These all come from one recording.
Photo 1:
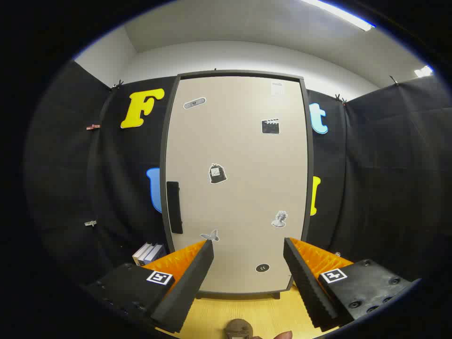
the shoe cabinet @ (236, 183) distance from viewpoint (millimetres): 426
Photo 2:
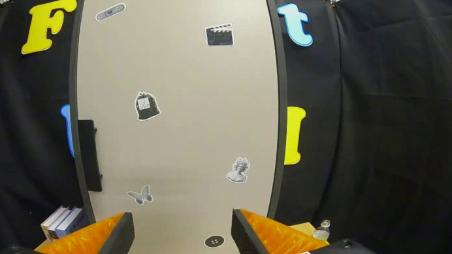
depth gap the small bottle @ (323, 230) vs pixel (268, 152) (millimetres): 211
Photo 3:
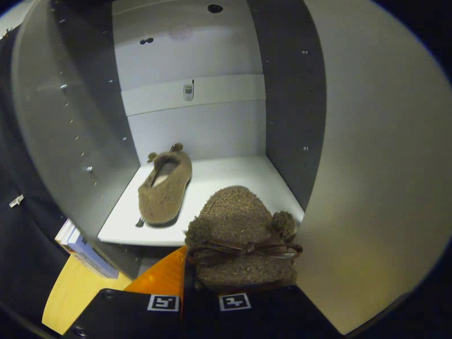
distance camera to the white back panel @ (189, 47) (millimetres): 336
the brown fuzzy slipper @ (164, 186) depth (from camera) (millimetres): 276
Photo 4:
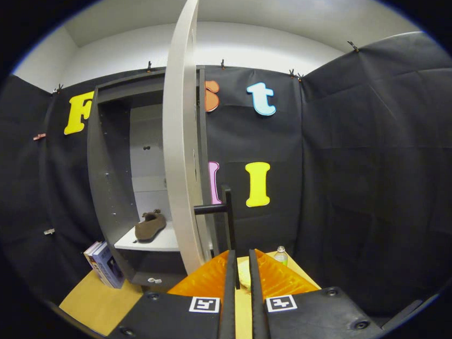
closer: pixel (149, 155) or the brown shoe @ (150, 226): brown shoe @ (150, 226)
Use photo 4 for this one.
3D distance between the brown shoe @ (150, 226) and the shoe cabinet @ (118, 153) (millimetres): 352
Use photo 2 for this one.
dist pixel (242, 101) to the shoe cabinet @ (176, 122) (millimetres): 122
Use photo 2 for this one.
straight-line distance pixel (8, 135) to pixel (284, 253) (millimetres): 1102
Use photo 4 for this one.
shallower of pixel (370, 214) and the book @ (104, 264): book @ (104, 264)
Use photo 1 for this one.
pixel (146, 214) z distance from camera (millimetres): 877
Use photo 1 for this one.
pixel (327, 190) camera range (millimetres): 979
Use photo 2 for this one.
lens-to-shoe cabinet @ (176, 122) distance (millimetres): 359
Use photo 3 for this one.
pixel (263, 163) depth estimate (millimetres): 454
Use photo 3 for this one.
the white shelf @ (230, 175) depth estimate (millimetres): 414
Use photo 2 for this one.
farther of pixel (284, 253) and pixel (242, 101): pixel (242, 101)
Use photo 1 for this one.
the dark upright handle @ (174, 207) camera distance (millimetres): 430
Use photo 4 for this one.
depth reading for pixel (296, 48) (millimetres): 1178
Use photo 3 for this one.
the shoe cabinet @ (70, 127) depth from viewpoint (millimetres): 202
